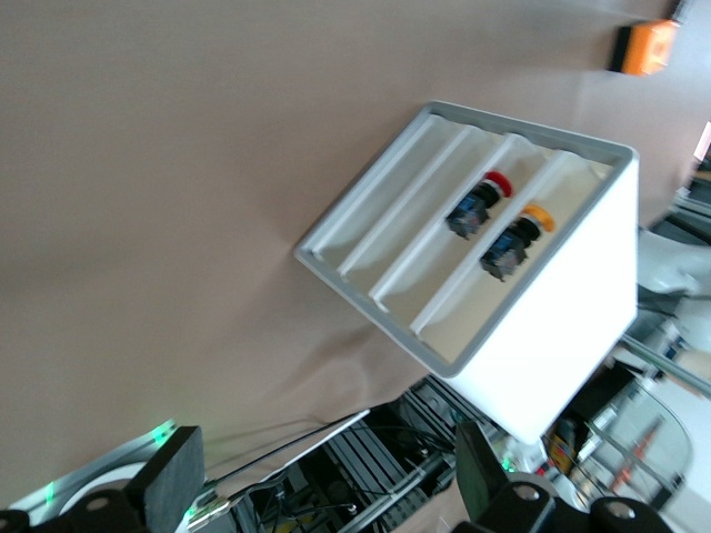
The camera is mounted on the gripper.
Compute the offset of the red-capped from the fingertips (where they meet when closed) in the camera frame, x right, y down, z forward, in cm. 16.3, -16.4, 30.9
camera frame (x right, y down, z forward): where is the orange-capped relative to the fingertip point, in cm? 19.0, -11.9, 26.8
